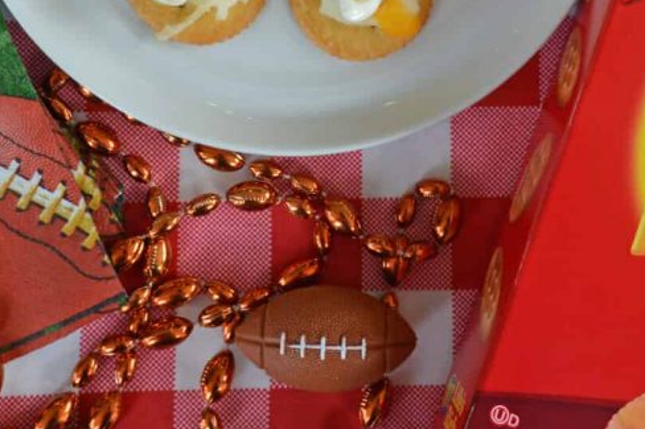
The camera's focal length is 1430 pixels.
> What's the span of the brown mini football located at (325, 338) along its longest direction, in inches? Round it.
2 inches
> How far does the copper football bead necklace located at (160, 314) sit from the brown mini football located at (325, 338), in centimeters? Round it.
6 centimeters
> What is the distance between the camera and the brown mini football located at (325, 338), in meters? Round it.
0.46 meters
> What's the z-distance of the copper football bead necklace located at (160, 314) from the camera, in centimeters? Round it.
49 centimeters
